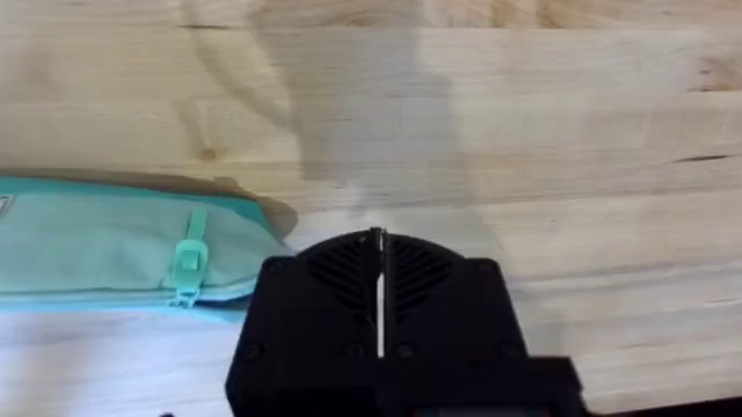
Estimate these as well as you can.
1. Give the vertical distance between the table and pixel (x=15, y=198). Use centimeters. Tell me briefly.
Relative to the table, the height of pixel (x=15, y=198) is 3.0 cm.
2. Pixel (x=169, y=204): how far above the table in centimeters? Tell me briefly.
Measured up from the table, pixel (x=169, y=204) is at 3.0 cm.
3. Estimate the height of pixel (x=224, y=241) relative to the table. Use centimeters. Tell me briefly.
Pixel (x=224, y=241) is 5.9 cm above the table.
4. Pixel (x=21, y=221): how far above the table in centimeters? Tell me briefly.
Measured up from the table, pixel (x=21, y=221) is at 5.0 cm.
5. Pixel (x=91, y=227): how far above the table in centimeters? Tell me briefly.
Pixel (x=91, y=227) is 5.6 cm above the table.
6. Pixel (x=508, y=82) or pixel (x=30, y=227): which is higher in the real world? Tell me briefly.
The one that's higher is pixel (x=30, y=227).
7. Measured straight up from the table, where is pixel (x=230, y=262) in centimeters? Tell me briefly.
Relative to the table, the height of pixel (x=230, y=262) is 7.2 cm.
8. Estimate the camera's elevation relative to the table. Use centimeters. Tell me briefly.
The lens's height over the table is 29.0 cm.
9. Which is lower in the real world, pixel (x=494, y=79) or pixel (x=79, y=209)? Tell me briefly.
Of pixel (x=494, y=79) and pixel (x=79, y=209), pixel (x=494, y=79) is lower.
